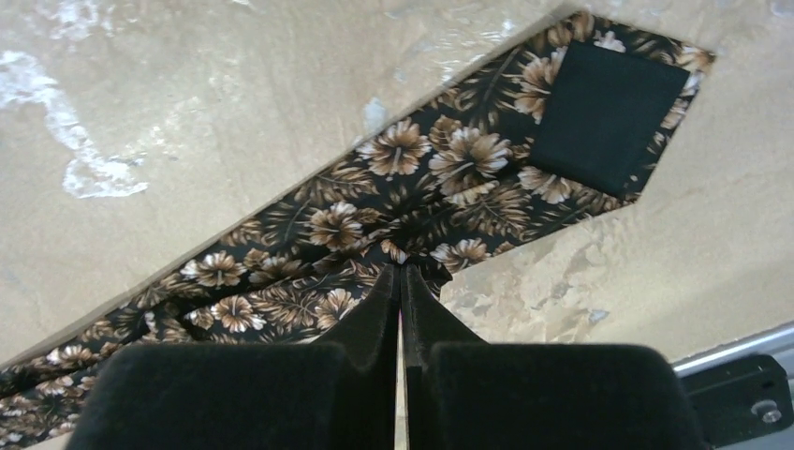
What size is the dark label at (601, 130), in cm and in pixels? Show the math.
Real size: about 4.6 cm
Endpoints: (581, 183), (630, 55)
Size in pixels = sqrt((630 - 581)^2 + (183 - 55)^2) = 137 px
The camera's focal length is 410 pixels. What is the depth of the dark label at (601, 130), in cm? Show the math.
Distance from the camera = focal length * real size / size in pixels = 410 * 4.6 / 137 = 13.8 cm
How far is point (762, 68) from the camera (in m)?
0.14
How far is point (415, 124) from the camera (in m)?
0.15
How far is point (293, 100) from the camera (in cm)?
14.5
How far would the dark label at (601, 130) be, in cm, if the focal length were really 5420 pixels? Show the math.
Distance from the camera = focal length * real size / size in pixels = 5420 * 4.6 / 137 = 182.0 cm
